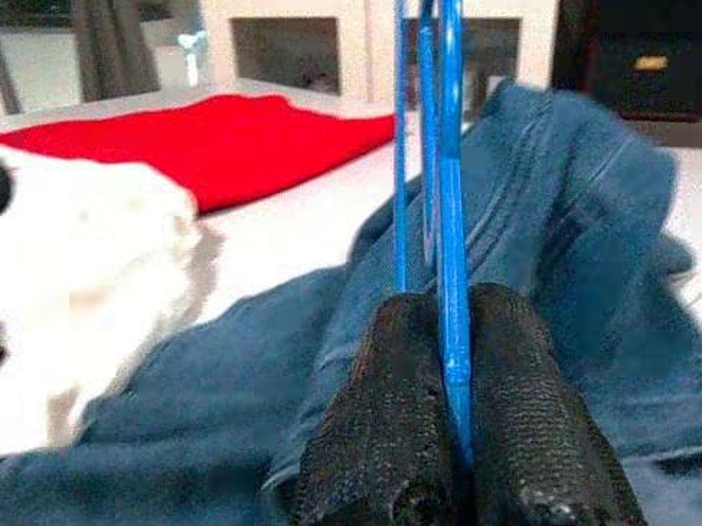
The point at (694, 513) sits 0.210 m from the camera.
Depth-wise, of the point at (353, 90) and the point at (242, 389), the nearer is the point at (242, 389).
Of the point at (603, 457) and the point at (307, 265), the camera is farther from the point at (307, 265).
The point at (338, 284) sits 0.368 m from the camera.
